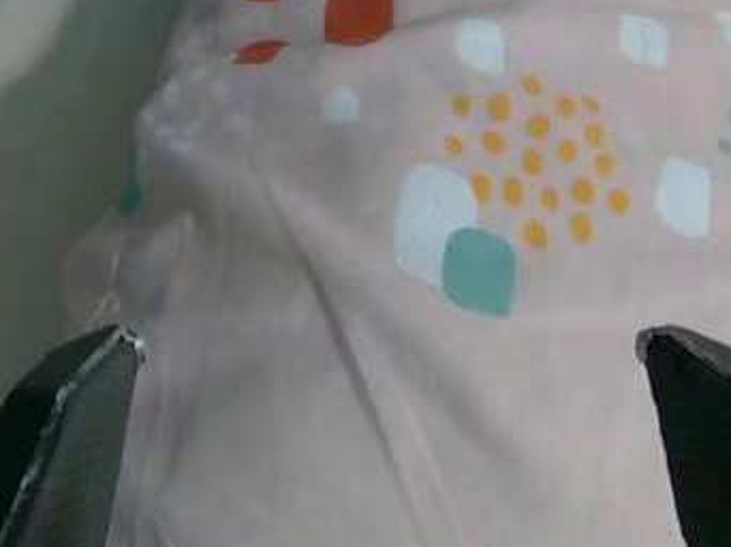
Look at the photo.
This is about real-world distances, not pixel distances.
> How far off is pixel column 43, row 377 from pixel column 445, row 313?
12.1 centimeters
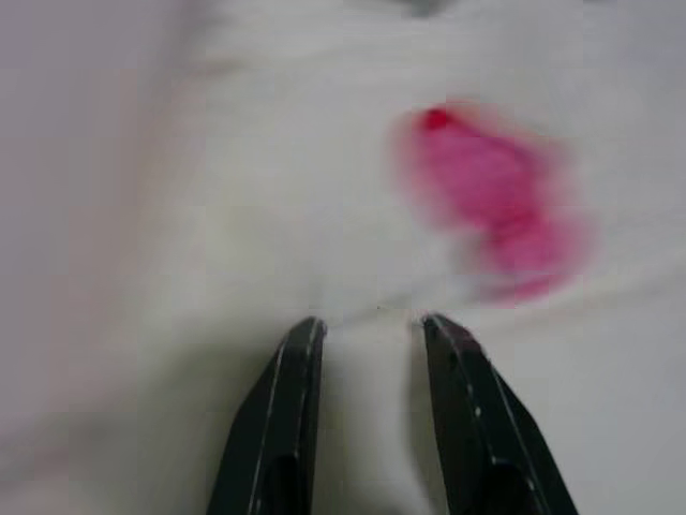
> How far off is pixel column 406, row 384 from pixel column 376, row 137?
7.3 centimeters
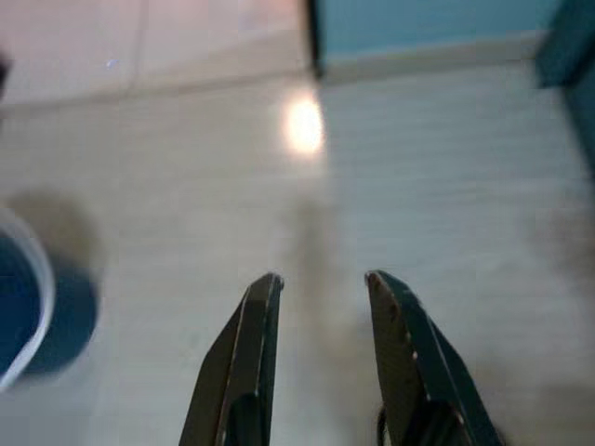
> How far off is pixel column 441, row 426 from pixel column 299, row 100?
87.3 centimeters
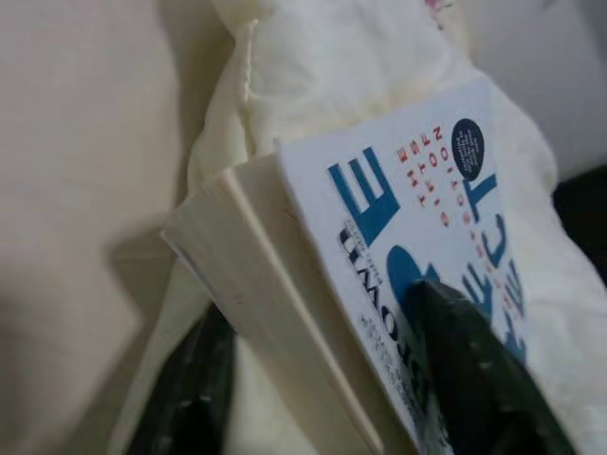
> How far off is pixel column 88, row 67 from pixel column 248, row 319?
8.9 centimeters
